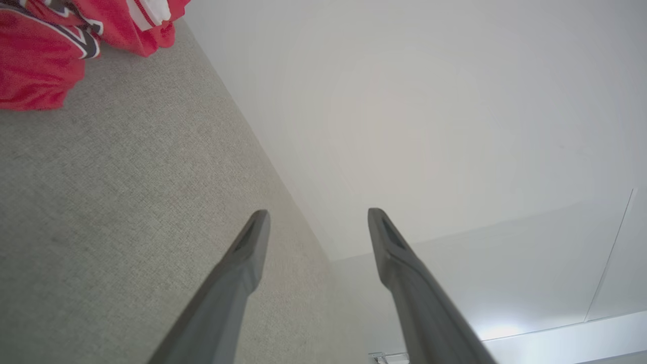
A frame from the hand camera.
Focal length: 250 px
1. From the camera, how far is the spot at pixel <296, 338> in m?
0.330m
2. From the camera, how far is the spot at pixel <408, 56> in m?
0.511m
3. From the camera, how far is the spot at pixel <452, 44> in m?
0.493m
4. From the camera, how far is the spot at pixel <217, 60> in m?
0.524m
